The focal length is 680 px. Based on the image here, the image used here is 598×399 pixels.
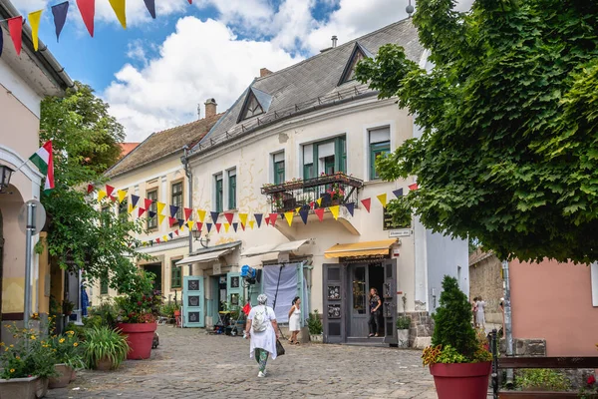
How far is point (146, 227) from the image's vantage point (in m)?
32.1

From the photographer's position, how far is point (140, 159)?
34.1m

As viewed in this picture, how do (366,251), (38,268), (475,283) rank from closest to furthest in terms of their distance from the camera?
(38,268) < (366,251) < (475,283)

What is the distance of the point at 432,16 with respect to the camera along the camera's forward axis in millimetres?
8047

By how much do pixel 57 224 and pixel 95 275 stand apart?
1.82 metres

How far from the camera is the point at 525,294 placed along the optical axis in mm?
11742

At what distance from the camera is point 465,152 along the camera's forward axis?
745cm

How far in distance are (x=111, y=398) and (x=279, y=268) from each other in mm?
12954

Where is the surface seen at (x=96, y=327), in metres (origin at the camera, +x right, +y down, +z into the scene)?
(-4.16, 2.63, 14.02)

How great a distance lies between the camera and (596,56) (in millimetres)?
6664

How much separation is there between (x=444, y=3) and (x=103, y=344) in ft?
30.3

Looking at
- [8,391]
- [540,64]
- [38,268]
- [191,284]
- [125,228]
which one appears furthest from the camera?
[191,284]

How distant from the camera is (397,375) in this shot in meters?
13.0

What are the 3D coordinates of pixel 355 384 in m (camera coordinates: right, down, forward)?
(0.97, 3.19, 11.80)

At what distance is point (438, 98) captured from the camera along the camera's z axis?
8289 millimetres

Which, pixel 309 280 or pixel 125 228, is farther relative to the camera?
pixel 309 280

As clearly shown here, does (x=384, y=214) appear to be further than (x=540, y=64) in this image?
Yes

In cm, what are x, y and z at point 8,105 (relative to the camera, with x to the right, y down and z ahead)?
(-510, -165, 1198)

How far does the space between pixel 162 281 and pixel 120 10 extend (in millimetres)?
25042

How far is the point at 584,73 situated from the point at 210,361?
1126 centimetres

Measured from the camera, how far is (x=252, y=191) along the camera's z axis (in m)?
24.3

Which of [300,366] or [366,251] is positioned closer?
[300,366]

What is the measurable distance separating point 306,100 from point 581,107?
17.8 meters
